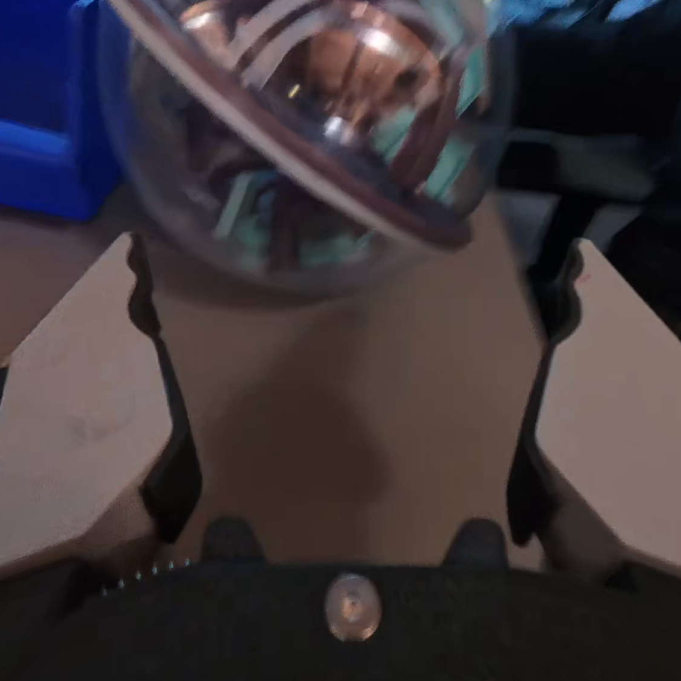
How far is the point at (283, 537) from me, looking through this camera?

In camera coordinates, the point at (283, 537) has a depth of 0.170 meters.

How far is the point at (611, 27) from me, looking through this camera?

In camera coordinates, the point at (611, 27) has a depth of 0.398 meters.

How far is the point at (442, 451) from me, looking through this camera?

In camera coordinates, the point at (442, 451) has a depth of 0.198 meters.

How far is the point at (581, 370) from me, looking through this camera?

In camera coordinates, the point at (581, 370) has a depth of 0.084 meters.

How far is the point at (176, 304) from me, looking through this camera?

In camera coordinates, the point at (176, 304) has a depth of 0.211 meters.

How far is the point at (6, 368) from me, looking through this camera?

In camera coordinates, the point at (6, 368) has a depth of 0.087 meters.

